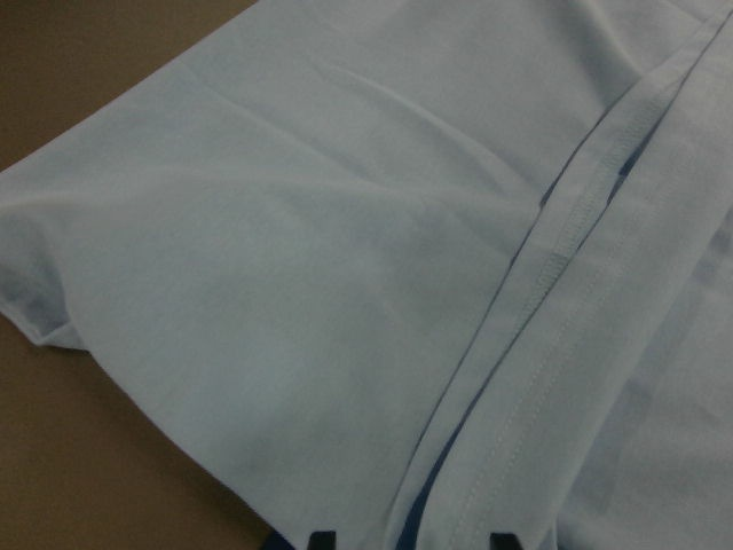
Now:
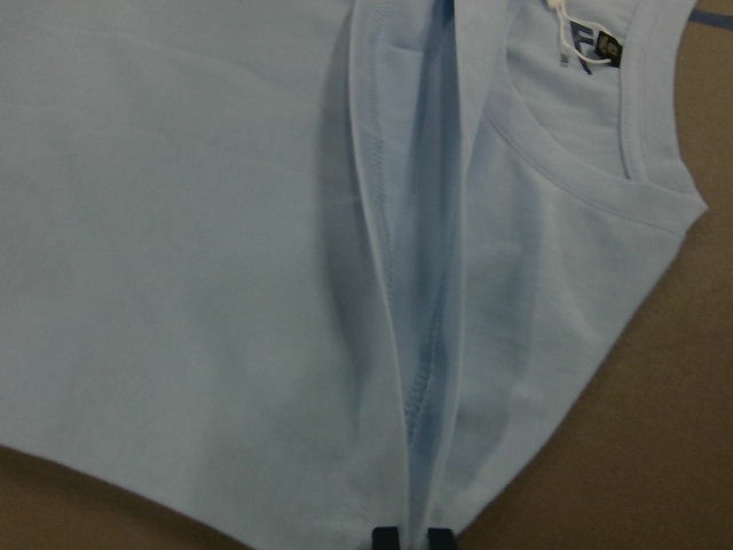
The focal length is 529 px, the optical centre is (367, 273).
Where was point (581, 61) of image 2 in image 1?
out of view
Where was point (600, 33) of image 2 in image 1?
out of view
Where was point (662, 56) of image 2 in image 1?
out of view
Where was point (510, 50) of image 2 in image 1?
out of view
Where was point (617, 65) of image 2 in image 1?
out of view
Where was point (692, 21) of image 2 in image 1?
out of view
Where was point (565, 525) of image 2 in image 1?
out of view
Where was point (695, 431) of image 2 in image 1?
out of view
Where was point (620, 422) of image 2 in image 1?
out of view
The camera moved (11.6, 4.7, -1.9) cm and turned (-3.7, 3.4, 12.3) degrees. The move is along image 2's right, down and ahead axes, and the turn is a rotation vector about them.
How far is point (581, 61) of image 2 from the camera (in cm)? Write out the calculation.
Same point in image 1: out of view, so can't triangulate
Depth: about 26.0 cm
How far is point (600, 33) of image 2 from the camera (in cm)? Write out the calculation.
Same point in image 1: out of view, so can't triangulate
Depth: about 26.6 cm
